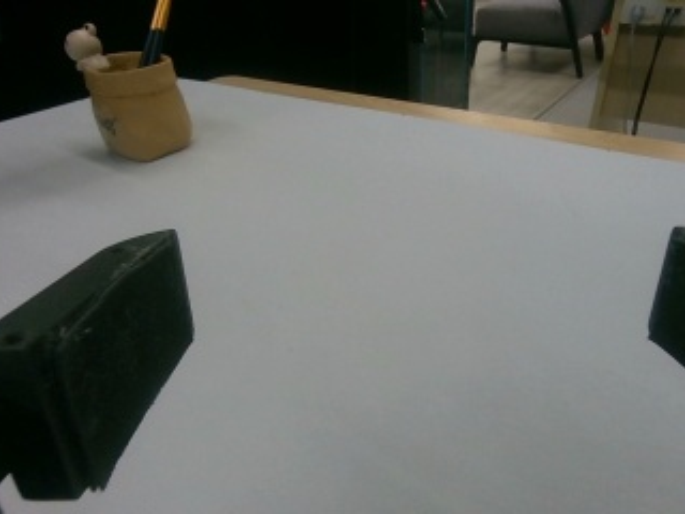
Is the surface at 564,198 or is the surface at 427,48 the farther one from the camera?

surface at 427,48

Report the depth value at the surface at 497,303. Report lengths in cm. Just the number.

23.2

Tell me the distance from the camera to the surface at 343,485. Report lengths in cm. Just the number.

16.4

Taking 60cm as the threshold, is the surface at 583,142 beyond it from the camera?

Nope.

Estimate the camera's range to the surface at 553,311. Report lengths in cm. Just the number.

22.2

